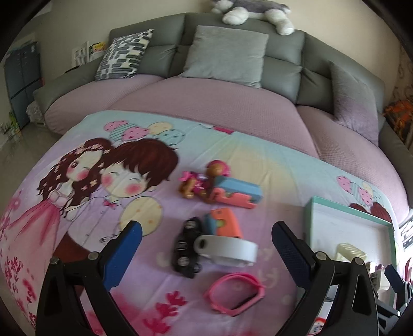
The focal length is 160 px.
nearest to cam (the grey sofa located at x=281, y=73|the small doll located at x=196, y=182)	the small doll
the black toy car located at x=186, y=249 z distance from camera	156mm
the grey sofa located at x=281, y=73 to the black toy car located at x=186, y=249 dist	938mm
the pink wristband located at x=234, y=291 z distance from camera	151mm
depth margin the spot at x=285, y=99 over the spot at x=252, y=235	476mm
